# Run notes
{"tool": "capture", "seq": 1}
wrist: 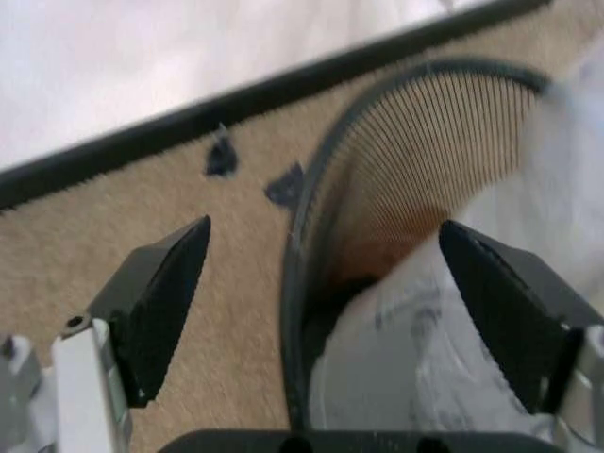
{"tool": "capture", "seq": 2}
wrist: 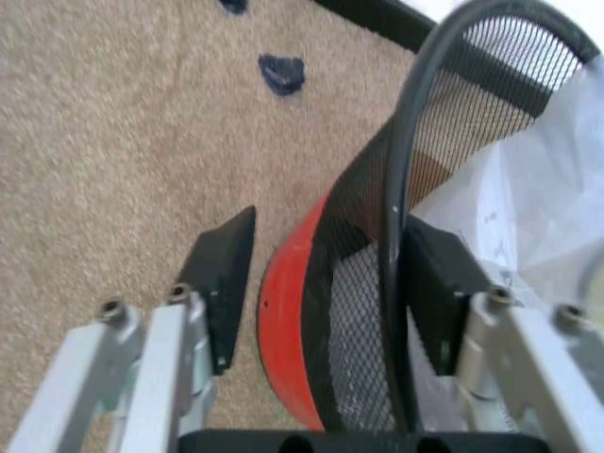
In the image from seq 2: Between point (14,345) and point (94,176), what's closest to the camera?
point (14,345)
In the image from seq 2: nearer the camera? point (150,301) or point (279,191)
point (150,301)
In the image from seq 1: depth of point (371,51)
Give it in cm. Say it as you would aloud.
forty-eight centimetres
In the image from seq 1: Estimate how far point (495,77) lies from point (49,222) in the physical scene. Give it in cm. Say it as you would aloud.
fifty centimetres
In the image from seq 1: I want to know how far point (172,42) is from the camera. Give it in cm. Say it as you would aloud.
thirty-three centimetres
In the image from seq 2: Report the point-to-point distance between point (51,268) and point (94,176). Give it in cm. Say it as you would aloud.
seven centimetres
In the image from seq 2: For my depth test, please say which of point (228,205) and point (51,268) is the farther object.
point (228,205)
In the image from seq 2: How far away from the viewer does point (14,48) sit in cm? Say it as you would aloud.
twenty-nine centimetres
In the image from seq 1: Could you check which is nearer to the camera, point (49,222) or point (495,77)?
point (495,77)
